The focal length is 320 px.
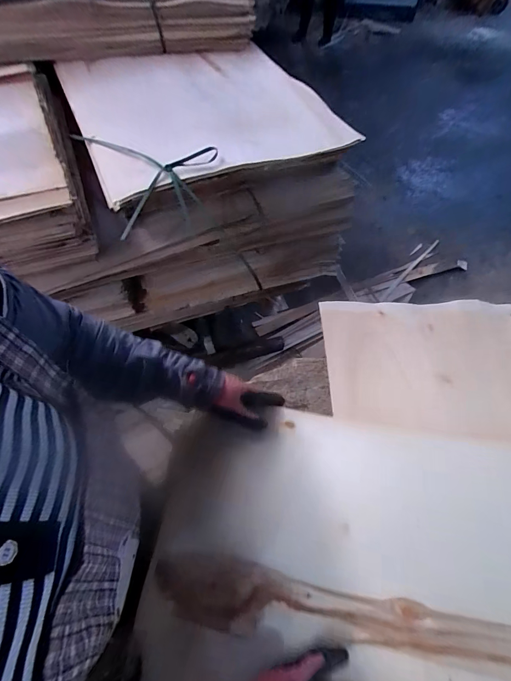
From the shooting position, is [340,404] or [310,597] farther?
[340,404]

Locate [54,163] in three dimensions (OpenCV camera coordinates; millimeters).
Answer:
(-413, -363, 665)

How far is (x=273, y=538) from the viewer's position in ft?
1.293

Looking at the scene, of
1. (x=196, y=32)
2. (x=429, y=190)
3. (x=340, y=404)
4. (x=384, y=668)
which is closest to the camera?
(x=384, y=668)

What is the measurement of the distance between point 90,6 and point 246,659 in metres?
1.324

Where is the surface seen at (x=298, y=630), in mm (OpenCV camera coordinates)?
(45, 306, 342)

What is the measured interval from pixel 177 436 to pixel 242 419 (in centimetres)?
8.8

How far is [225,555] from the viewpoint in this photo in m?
0.383

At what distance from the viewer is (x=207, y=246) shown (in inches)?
34.00

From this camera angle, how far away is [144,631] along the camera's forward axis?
35.2cm

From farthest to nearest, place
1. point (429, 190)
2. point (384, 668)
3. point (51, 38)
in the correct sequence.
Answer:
1. point (429, 190)
2. point (51, 38)
3. point (384, 668)

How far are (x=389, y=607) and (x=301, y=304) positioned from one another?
1.241 m

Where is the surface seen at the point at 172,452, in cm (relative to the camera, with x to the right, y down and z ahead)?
(-10.9, 14.7, 42.7)

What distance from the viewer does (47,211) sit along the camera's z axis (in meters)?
0.608

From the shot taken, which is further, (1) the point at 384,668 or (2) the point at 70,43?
(2) the point at 70,43

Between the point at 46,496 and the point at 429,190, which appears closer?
the point at 46,496

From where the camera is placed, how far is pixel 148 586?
1.208 ft

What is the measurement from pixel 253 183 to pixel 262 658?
3.048ft

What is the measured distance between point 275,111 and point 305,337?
2.895 ft

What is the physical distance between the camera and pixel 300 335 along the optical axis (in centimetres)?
151.4

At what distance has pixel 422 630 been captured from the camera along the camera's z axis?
1.117 feet

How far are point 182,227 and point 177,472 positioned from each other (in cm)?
57.4

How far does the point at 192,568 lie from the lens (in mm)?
377
